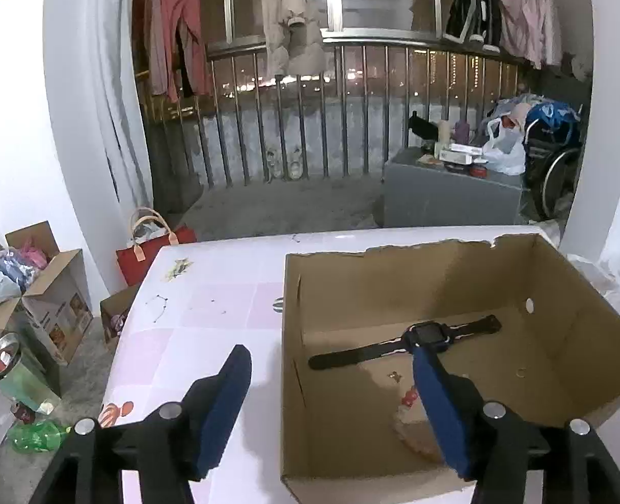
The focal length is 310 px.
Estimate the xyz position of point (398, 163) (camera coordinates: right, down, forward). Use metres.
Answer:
(0.345, -0.356, 1.172)

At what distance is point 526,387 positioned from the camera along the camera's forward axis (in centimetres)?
25.2

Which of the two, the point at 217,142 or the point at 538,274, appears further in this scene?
the point at 217,142

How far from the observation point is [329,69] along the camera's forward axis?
187.8cm

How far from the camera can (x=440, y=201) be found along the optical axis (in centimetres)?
111.9

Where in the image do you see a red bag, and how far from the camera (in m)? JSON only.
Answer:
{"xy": [148, 249], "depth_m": 1.145}

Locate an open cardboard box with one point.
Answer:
(601, 336)

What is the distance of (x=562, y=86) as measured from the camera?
1.319 metres

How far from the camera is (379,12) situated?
1.733 meters

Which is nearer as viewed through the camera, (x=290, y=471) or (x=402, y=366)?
(x=290, y=471)

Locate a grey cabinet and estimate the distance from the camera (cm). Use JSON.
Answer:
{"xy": [449, 193], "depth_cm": 108.3}

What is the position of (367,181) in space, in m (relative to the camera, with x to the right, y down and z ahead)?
(0.405, -0.510, 2.174)

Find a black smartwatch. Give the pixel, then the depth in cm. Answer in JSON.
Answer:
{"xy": [426, 330], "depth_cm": 32.8}

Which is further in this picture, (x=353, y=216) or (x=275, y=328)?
(x=353, y=216)

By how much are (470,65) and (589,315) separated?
7.366 ft

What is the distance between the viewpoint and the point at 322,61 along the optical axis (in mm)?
1520

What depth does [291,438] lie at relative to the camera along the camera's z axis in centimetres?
16.1

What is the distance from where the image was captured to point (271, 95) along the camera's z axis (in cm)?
198.0

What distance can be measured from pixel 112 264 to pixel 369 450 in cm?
123.2

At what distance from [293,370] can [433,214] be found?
1090mm

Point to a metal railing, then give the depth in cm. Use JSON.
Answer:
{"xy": [331, 116], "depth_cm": 206.2}

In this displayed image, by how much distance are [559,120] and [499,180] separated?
0.676 meters
